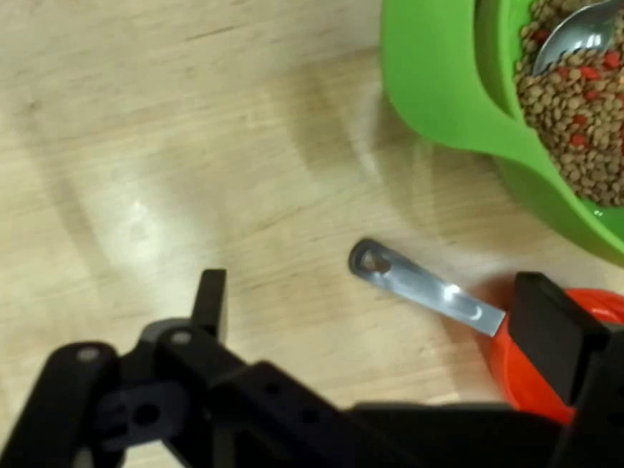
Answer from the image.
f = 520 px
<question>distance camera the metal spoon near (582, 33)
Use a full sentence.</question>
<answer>The camera sees the metal spoon near (582, 33) at a depth of 26.2 centimetres.</answer>
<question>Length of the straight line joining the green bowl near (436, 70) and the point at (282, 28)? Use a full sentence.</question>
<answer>Measured point to point, the green bowl near (436, 70) and the point at (282, 28) are 10.5 centimetres apart.</answer>
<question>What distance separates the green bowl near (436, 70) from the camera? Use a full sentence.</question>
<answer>From the lens, the green bowl near (436, 70) is about 18.7 centimetres away.</answer>
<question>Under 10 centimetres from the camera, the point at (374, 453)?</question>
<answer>yes</answer>
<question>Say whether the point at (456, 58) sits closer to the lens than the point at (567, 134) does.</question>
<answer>yes</answer>
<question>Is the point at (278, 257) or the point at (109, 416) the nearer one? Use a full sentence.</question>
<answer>In this photo, of the point at (278, 257) and the point at (109, 416), the one closer to the camera is the point at (109, 416).</answer>
